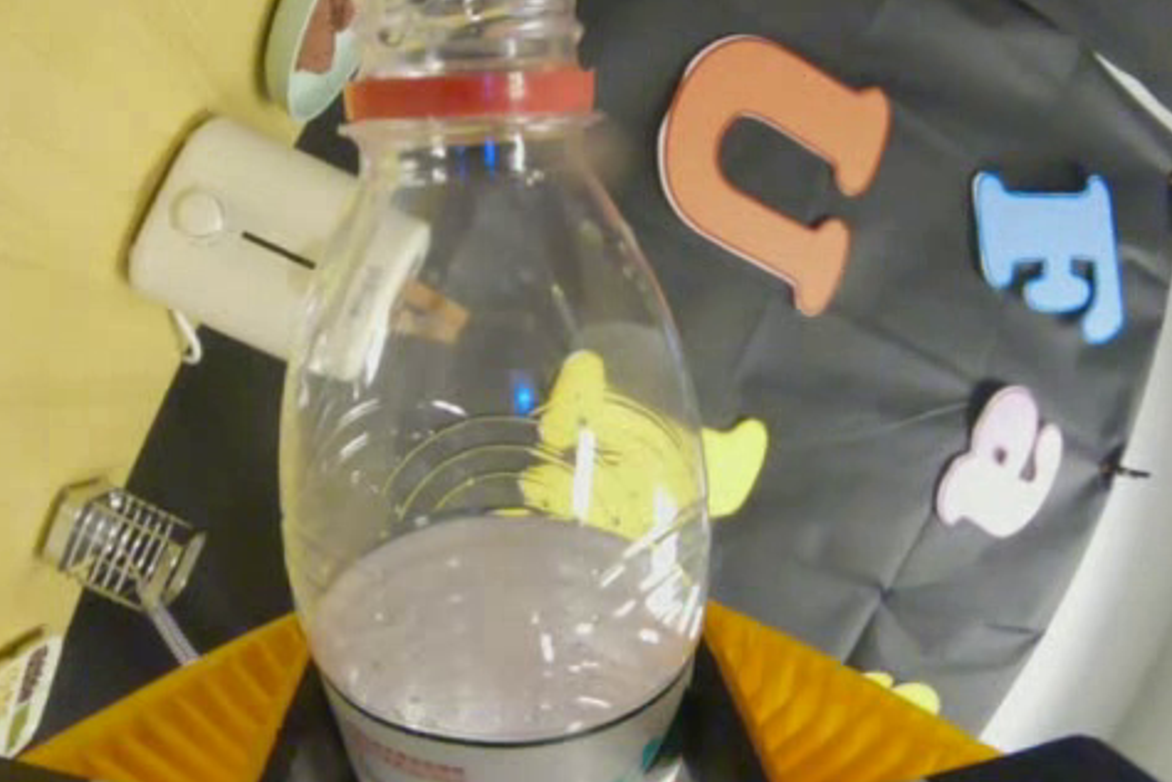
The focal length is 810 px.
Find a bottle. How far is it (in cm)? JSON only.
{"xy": [490, 444], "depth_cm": 9.4}
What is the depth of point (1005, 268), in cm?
106.6
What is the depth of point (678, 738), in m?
0.11
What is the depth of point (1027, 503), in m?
1.05
